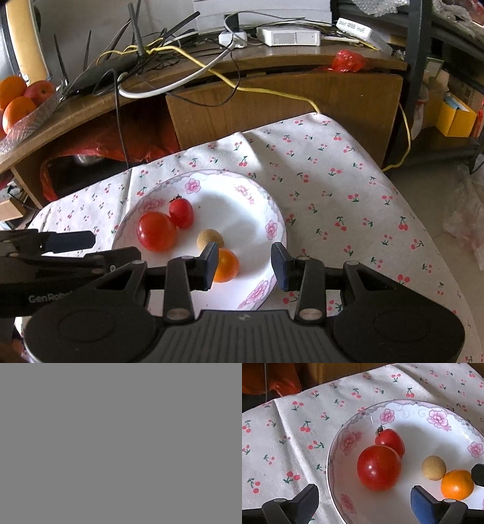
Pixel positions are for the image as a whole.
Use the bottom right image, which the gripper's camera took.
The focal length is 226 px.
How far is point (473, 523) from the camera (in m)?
0.09
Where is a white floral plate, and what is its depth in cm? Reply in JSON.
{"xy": [439, 418], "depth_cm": 25.7}
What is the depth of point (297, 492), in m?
0.21
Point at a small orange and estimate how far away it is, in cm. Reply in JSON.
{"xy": [457, 484], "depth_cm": 19.6}
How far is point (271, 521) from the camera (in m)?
0.08
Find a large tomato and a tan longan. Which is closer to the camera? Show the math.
Large tomato: at (379, 467), depth ≈ 19.1 cm
Tan longan: at (433, 467), depth ≈ 21.5 cm
Depths: 19.1 < 21.5
Closer to the camera: large tomato
